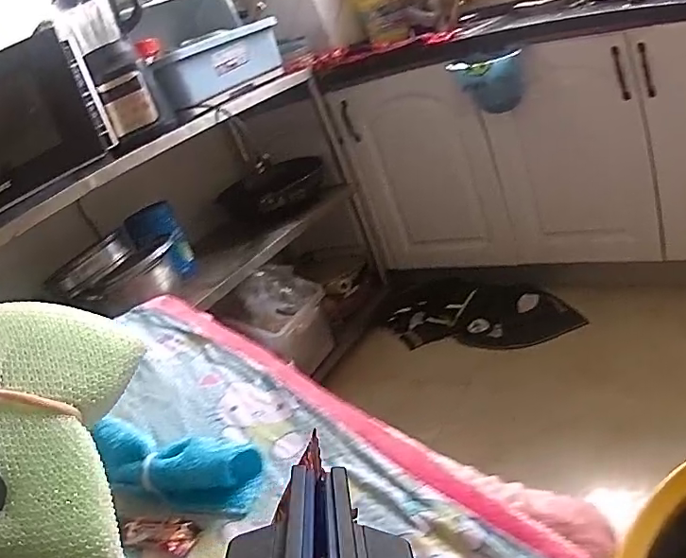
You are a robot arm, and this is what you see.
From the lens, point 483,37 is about 1274 mm away.
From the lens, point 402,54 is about 1411 mm away.
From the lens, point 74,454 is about 192 mm away.
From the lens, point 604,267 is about 1434 mm away.
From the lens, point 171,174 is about 1634 mm away.
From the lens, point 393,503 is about 347 mm away.
